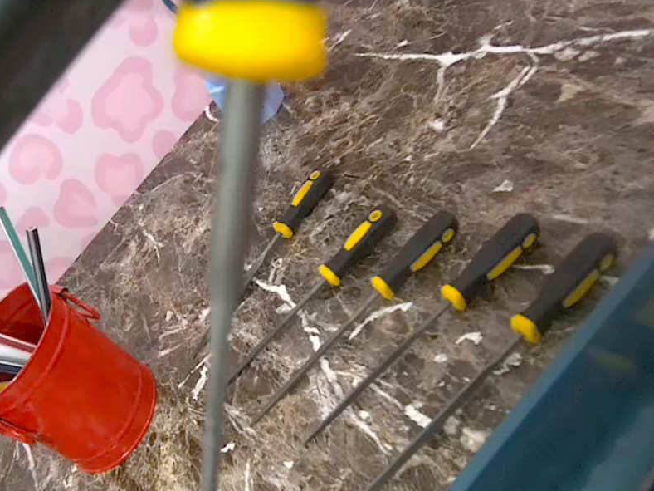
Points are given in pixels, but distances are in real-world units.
Please estimate how far pixel [587, 252] lies from pixel [612, 208].
Answer:
4.4 centimeters.
Is pixel [587, 252] out past 60 centimeters from the camera?
Answer:
Nope.
What distance is pixel [549, 247] from the camera at?
Answer:
35.6 centimeters.
Does pixel [393, 424] lie farther from the camera than pixel [295, 116]?
Answer:
Nope.
